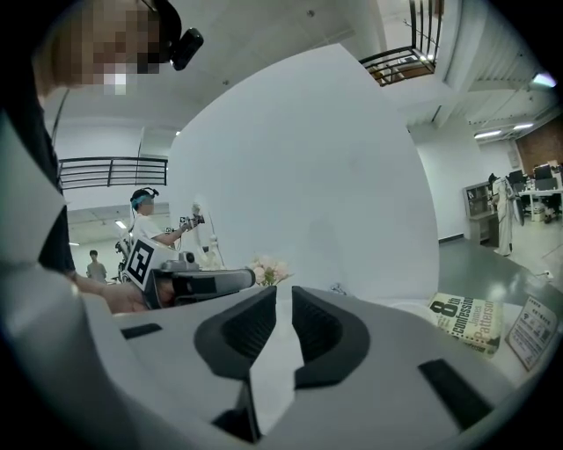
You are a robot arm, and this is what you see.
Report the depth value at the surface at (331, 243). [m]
0.556 m
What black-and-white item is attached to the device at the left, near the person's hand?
A square marker tag
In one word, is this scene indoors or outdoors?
Indoors
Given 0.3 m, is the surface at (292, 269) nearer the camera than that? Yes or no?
no
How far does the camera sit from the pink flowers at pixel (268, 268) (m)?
0.395 m
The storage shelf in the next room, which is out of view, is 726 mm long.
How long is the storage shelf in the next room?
726 mm
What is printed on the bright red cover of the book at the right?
The cover is pale yellow-green, not red.
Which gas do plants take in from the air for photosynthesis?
Carbon dioxide
